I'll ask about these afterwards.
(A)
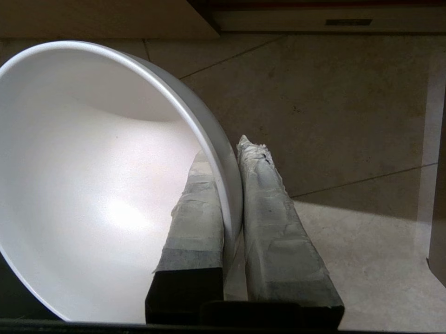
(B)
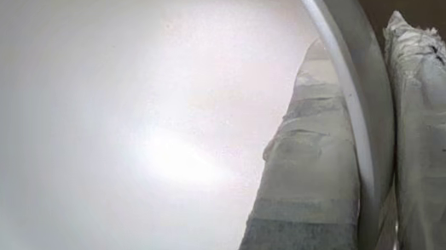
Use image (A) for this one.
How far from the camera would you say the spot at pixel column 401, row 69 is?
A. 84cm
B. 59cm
B. 59cm
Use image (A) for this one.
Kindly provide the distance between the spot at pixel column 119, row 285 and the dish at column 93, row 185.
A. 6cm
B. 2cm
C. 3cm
A. 6cm
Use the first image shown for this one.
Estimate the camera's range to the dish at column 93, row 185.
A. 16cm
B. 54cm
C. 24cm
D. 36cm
A. 16cm
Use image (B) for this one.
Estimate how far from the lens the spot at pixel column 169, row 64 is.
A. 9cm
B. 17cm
B. 17cm
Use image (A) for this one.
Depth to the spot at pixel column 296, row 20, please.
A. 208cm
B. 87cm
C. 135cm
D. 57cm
D. 57cm
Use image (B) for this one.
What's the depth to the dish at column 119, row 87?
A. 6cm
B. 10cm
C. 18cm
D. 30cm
C. 18cm
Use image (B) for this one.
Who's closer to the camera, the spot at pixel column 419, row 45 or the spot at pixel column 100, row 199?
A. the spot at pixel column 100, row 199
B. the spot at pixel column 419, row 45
B. the spot at pixel column 419, row 45
